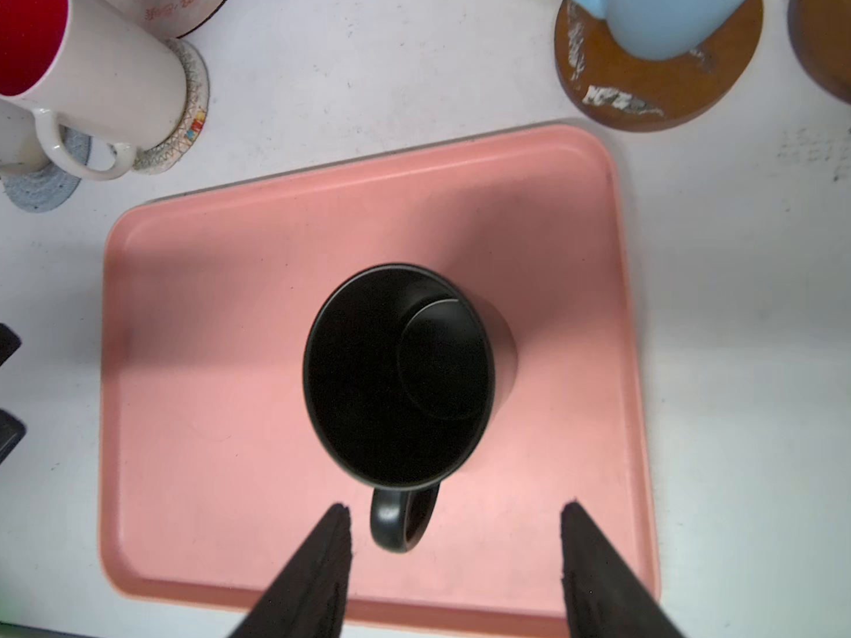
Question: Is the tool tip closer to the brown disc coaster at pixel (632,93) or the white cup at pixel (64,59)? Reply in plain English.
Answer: Closer one's the brown disc coaster.

